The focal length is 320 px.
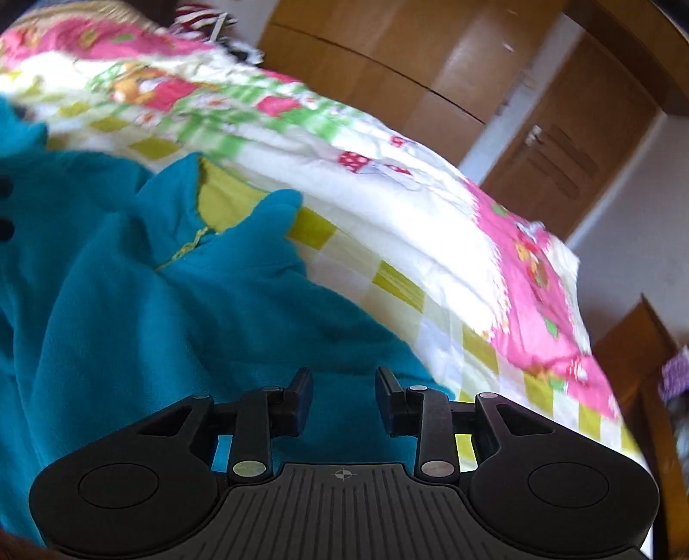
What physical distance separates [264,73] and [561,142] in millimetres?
2345

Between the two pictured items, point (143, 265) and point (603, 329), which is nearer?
point (143, 265)

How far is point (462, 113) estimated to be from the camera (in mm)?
1661

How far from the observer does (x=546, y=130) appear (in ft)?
6.198

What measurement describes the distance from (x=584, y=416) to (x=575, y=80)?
265.0 cm

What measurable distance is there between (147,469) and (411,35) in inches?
86.80

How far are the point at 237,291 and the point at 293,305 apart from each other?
1.55 inches

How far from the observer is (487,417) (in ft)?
0.245

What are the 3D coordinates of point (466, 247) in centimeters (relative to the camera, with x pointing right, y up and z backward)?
(15.2, 6.4, -38.1)

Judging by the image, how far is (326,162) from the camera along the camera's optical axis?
395 mm

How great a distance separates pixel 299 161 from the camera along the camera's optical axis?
382mm

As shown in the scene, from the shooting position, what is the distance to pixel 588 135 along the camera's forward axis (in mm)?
1760

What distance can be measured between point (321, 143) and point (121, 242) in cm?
35.2

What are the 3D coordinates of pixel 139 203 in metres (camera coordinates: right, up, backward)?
(-0.178, 0.082, -0.229)

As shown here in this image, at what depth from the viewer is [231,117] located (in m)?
0.407

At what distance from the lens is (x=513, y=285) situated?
393mm

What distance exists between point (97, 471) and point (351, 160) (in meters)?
0.453

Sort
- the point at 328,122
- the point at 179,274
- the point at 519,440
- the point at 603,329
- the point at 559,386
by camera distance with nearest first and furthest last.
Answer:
the point at 519,440 → the point at 179,274 → the point at 559,386 → the point at 328,122 → the point at 603,329

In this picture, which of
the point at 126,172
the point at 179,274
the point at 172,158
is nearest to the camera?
the point at 179,274

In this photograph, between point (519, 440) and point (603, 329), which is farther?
point (603, 329)

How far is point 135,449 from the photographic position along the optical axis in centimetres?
5.4

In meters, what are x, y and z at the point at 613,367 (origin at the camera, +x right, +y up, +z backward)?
(0.997, -0.259, -0.864)

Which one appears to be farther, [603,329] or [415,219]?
[603,329]
